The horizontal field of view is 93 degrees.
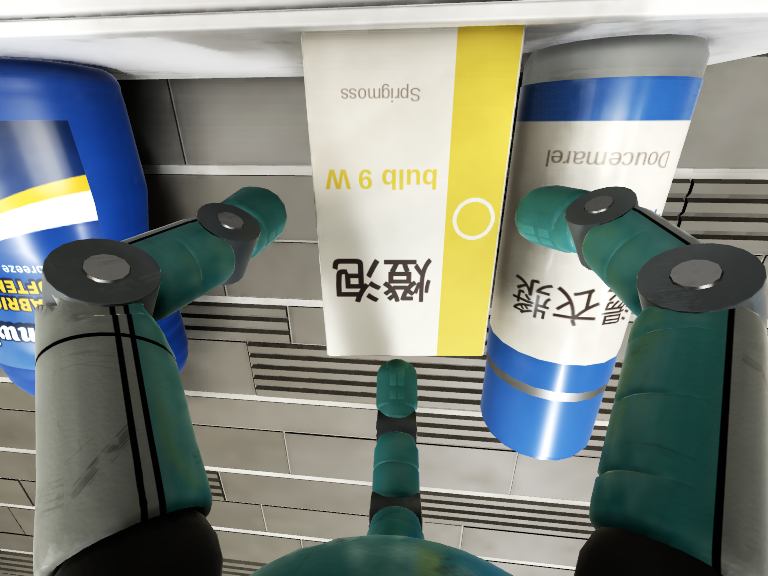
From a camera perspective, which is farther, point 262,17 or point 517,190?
point 517,190

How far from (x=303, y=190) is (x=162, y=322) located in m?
0.12

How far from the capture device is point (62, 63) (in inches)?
6.34

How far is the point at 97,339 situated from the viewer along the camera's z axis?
2.25 inches

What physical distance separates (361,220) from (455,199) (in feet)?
0.10

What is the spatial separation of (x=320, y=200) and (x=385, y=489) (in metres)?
0.10

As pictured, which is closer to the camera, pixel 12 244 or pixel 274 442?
pixel 12 244

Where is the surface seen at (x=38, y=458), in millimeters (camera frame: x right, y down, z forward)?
(-47, 23, 50)

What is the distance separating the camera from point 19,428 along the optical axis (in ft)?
1.30

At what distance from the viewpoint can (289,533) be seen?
42.1cm

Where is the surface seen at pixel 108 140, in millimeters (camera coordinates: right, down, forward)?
(-135, -72, 179)

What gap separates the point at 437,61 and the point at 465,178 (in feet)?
0.11

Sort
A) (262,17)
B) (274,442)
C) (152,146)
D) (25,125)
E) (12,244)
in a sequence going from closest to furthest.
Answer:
1. (262,17)
2. (25,125)
3. (12,244)
4. (152,146)
5. (274,442)

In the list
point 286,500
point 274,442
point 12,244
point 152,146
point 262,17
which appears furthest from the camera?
point 286,500

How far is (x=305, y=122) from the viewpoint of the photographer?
236 millimetres

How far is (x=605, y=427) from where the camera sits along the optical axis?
31.0 cm

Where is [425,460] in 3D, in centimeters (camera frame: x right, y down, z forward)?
(4.0, 16.4, 34.8)

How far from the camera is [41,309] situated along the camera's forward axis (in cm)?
6.1

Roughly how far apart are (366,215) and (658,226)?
0.257ft

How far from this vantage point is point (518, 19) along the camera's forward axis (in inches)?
3.38

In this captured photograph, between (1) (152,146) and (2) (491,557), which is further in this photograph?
(2) (491,557)

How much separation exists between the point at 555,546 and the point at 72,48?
522 mm

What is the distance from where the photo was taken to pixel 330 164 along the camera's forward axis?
115 mm
